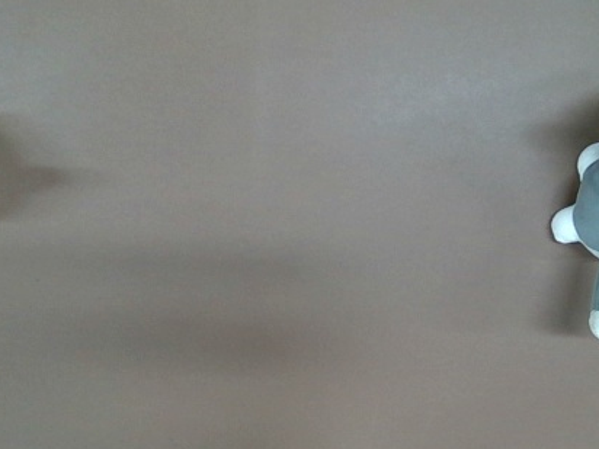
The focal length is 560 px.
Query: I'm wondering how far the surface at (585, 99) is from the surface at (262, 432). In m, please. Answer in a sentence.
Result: Going straight from the surface at (262, 432) to the surface at (585, 99) covers 0.529m.
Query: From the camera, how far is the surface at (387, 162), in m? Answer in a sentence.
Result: The photo places the surface at (387, 162) at a depth of 0.623m.
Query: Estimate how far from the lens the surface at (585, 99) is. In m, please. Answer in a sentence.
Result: The z-distance from the camera to the surface at (585, 99) is 0.595m.
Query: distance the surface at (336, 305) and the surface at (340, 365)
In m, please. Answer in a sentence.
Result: The surface at (340, 365) lies at a distance from the surface at (336, 305) of about 0.073m.
